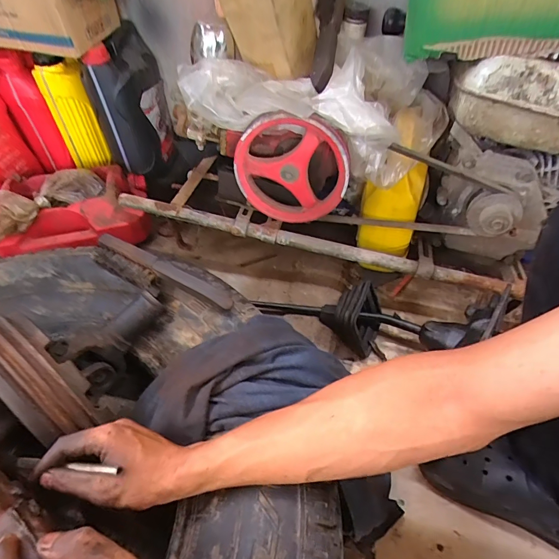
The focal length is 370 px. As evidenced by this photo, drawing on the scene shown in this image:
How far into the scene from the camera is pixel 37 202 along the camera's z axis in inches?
28.21

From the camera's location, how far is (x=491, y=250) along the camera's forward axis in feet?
2.161

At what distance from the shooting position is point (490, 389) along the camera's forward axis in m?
0.251

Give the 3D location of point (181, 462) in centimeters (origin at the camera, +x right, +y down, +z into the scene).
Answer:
(-8.7, 16.3, 33.0)

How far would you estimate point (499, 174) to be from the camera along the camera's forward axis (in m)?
0.570

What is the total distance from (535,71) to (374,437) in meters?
0.518

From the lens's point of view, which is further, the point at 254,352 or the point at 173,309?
the point at 173,309

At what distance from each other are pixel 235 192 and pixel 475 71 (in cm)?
42.0

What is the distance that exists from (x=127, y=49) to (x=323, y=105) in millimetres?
518

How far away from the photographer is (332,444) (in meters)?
0.300

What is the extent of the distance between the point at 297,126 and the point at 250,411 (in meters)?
0.416

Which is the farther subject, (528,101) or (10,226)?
(10,226)

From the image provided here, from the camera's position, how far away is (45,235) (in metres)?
0.720

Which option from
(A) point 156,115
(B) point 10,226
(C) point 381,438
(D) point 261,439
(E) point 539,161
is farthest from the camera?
(A) point 156,115

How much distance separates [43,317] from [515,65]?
73.3 cm

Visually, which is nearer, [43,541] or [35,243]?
[43,541]

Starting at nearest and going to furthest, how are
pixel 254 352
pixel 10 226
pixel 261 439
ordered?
pixel 261 439 < pixel 254 352 < pixel 10 226

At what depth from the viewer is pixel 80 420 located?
38.0 cm

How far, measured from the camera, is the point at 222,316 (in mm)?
475

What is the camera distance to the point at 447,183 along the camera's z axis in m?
0.618

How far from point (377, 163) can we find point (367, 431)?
42.1cm

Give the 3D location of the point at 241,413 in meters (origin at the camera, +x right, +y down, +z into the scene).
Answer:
(-0.039, 0.138, 0.380)

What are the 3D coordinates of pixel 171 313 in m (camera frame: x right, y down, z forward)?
(-0.149, 0.046, 0.514)
